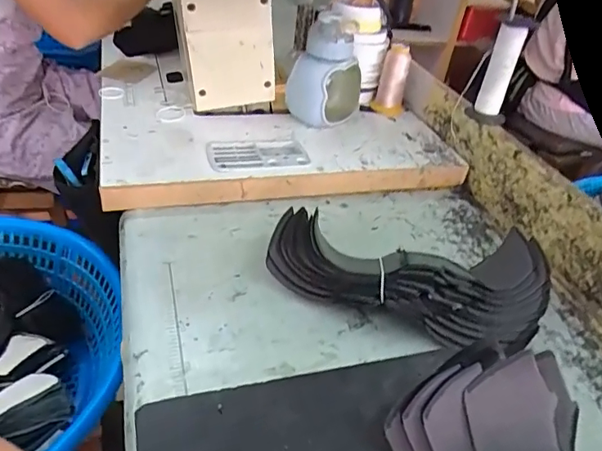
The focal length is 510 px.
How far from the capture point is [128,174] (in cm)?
73.2

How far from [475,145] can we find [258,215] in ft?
1.20

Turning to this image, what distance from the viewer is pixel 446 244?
70.2 centimetres

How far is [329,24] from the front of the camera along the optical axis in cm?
80.0

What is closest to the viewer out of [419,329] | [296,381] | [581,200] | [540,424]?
[540,424]

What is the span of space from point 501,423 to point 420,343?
14.8 centimetres

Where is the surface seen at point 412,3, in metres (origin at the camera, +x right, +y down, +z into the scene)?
(0.521, -1.037, 2.362)

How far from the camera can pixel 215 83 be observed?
0.84 metres

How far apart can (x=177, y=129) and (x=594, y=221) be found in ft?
2.02

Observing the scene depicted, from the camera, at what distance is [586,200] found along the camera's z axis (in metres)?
0.60

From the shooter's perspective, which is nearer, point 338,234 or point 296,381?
point 296,381

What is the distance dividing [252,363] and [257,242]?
17.9 centimetres

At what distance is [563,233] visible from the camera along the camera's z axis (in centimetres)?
64.5

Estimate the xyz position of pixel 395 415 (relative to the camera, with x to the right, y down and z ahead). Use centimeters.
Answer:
(7.3, 14.8, 39.4)

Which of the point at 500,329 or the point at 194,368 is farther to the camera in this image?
the point at 500,329

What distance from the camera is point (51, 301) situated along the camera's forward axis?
790 mm

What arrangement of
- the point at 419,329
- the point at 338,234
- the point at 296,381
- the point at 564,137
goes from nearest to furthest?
the point at 296,381, the point at 419,329, the point at 338,234, the point at 564,137

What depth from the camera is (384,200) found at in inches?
30.42

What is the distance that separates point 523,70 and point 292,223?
1501 millimetres

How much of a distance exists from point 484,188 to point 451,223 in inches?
4.06

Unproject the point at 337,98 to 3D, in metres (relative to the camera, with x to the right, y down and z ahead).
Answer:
(0.061, -0.214, 0.851)

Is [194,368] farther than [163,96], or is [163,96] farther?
[163,96]

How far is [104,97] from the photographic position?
2.915ft
